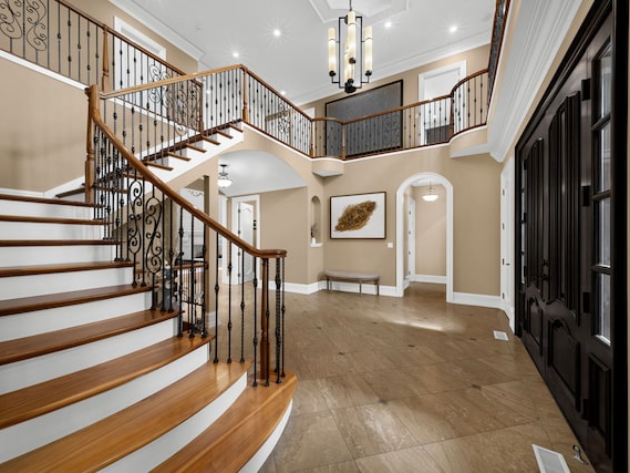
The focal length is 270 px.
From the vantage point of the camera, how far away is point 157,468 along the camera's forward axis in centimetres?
130

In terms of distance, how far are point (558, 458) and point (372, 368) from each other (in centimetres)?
141

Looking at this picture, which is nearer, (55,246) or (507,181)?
(55,246)

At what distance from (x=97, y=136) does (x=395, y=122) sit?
6.24 metres

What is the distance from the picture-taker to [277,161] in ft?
17.6

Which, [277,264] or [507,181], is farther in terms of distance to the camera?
[507,181]

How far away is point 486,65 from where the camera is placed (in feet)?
19.3

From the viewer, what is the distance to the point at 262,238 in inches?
282

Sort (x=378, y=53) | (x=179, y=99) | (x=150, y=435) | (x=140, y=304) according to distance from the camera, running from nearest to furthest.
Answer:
(x=150, y=435), (x=140, y=304), (x=179, y=99), (x=378, y=53)

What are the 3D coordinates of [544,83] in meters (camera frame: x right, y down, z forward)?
(2.04, -1.36, 2.34)

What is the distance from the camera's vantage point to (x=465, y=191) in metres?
5.05

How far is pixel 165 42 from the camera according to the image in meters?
5.69

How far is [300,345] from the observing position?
128 inches

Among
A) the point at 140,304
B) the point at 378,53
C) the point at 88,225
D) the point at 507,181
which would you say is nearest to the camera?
the point at 140,304

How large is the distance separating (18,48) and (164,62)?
178cm

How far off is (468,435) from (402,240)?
4.41m

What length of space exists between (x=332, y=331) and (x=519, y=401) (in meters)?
2.13

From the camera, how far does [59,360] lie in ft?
4.68

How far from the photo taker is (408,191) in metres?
6.53

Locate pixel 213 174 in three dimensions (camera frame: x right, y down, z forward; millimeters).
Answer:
(-1495, -918, 3997)

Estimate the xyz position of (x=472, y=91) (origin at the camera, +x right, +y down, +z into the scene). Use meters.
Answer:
(3.51, -3.23, 5.89)

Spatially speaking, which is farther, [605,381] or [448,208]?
[448,208]

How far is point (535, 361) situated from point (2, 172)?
20.2ft
